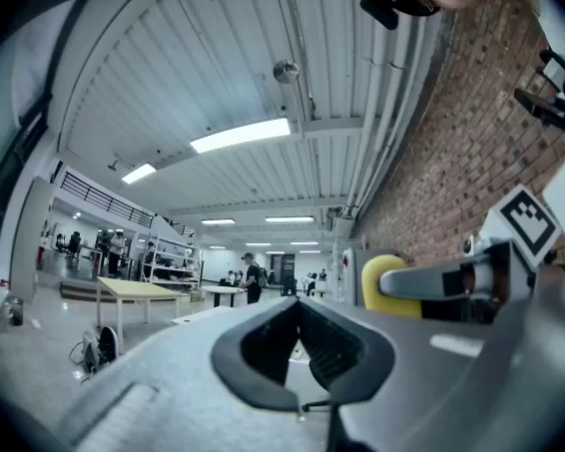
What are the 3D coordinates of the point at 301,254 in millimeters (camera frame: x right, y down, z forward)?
(720, 1081, 5504)

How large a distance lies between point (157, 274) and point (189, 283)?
96.8cm

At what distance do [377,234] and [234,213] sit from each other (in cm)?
334.0

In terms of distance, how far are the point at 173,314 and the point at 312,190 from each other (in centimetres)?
377.8

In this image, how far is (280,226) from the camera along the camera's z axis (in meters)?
4.45

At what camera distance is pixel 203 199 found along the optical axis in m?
3.37

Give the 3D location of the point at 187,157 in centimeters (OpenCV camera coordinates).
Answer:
(-133.8, -95.4, 181.2)

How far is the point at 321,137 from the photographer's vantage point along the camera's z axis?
1.62 meters

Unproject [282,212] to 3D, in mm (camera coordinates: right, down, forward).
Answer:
(-13, -361, 3862)

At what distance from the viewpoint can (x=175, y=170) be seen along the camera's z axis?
2.30 m

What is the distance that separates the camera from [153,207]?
3.71 m

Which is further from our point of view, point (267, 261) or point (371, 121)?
point (267, 261)

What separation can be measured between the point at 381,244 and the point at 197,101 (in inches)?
113.14

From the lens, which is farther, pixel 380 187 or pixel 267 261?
pixel 267 261

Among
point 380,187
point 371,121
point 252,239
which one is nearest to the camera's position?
point 371,121

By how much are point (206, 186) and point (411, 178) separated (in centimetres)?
325.7

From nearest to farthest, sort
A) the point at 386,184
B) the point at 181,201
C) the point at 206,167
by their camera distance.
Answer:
the point at 386,184, the point at 206,167, the point at 181,201

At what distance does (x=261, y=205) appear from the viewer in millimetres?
3355

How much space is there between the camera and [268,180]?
2565mm

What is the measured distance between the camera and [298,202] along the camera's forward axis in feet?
10.32

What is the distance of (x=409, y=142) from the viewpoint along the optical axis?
1.00m

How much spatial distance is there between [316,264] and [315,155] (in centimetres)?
416.2

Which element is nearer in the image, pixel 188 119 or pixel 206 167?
pixel 188 119
